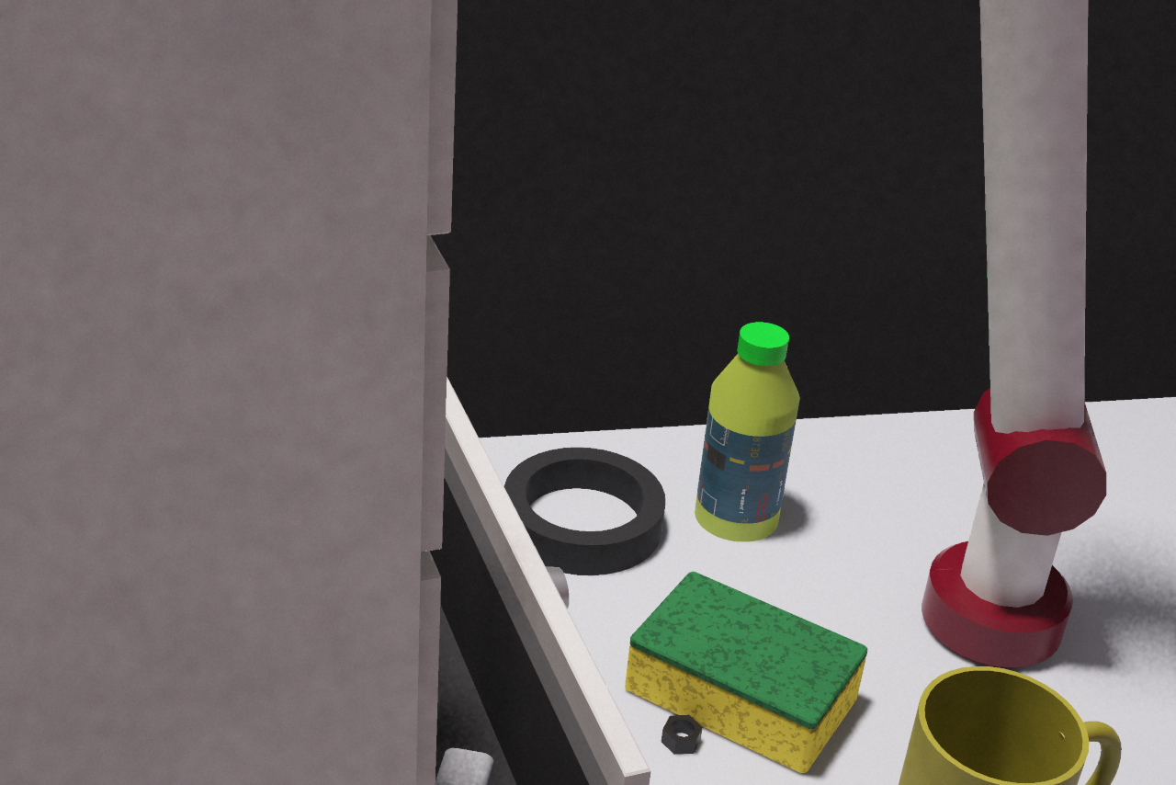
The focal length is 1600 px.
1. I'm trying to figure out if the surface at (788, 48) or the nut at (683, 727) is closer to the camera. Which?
The nut at (683, 727).
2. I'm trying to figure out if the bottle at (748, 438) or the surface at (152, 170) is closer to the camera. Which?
The surface at (152, 170).
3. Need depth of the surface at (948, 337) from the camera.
Around 136 cm.
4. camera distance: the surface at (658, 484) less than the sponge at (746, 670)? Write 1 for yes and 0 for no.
0
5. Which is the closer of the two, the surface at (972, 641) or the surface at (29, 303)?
The surface at (29, 303).
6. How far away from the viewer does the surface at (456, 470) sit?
Around 89 cm.
